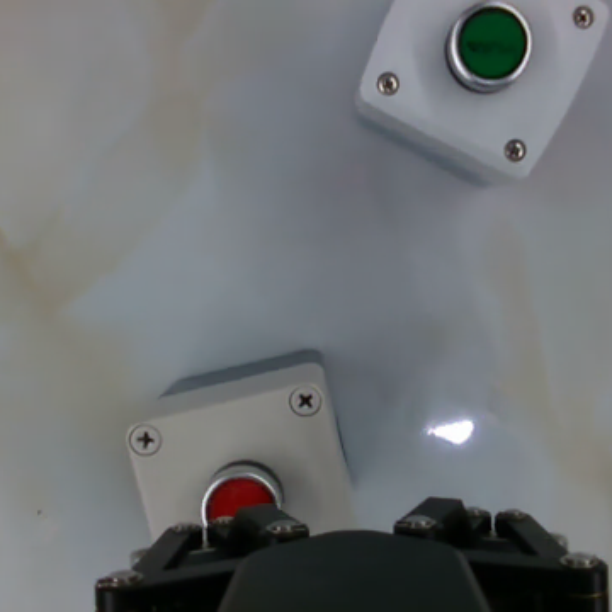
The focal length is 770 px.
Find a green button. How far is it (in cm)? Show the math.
Pixel: (492, 41)
Edges: (458, 43), (526, 43)
Size in the image = 526 - 458 = 68 px
Actual size: about 2.4 cm
Depth = focal length * actual size / size in the image = 770 * 2.4 / 68 = 27.2 cm
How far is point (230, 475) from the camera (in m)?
0.275
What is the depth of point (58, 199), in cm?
35.4
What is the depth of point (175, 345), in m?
0.364
